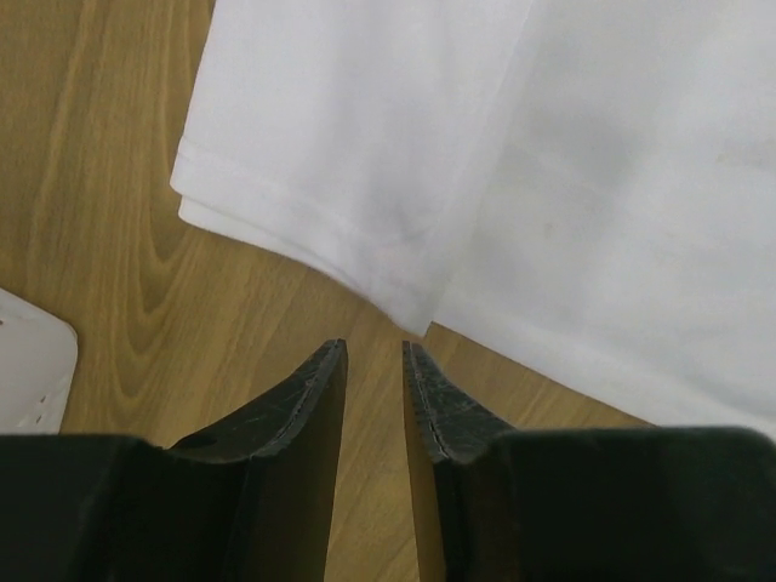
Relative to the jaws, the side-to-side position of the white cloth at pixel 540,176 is 5.9 centimeters to the right.
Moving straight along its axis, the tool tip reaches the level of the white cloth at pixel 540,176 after 5.9 centimeters.
